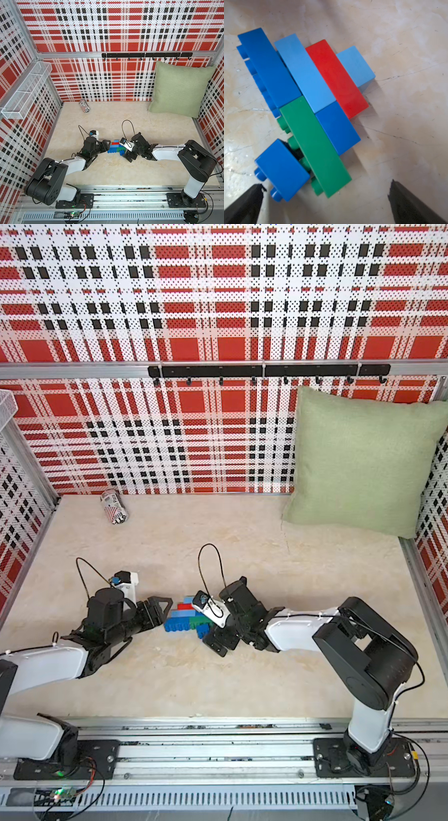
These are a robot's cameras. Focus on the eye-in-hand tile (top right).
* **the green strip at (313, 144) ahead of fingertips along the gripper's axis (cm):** 1.2
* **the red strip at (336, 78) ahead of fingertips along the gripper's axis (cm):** 4.5
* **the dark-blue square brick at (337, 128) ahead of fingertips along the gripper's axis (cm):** 2.0
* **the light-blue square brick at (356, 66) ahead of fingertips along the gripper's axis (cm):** 5.5
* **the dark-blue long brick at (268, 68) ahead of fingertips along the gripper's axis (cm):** 4.4
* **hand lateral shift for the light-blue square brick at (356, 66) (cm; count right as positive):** 2.6
